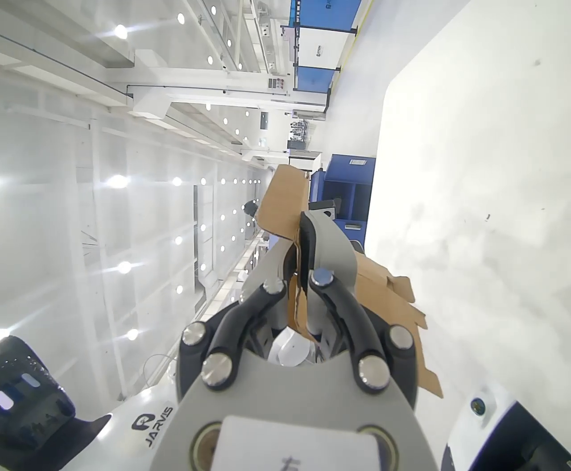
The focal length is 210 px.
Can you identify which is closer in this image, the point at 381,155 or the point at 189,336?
the point at 189,336

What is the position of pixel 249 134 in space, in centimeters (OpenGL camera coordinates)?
(-148.6, 280.5, -675.3)

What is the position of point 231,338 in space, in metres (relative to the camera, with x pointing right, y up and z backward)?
(-0.021, -0.037, -0.066)

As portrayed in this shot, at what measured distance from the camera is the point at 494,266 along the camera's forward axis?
296 mm

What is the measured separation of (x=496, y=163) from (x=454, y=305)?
0.774ft

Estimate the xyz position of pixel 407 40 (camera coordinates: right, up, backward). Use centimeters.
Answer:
(106.6, 175.5, -199.3)

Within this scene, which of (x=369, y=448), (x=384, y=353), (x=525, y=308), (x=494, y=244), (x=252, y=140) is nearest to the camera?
(x=369, y=448)

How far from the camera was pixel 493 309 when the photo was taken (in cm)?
28.9

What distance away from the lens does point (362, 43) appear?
341.4 centimetres

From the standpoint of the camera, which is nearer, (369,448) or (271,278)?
(369,448)

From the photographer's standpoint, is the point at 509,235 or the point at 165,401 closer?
the point at 509,235

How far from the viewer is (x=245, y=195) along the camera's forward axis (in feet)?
23.50

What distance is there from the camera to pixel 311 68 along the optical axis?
4.97 m

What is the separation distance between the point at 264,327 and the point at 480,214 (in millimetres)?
392

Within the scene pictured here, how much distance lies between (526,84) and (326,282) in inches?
15.87

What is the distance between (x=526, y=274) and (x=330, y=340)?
1.047 ft

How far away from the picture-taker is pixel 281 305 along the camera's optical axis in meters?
0.08

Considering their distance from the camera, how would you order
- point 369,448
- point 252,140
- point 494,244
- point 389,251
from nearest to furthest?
1. point 369,448
2. point 494,244
3. point 389,251
4. point 252,140

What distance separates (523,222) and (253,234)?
747.2cm

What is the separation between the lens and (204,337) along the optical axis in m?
0.07

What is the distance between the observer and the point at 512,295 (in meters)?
0.27

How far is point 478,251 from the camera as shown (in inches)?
12.83

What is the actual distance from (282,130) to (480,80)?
264.69 inches
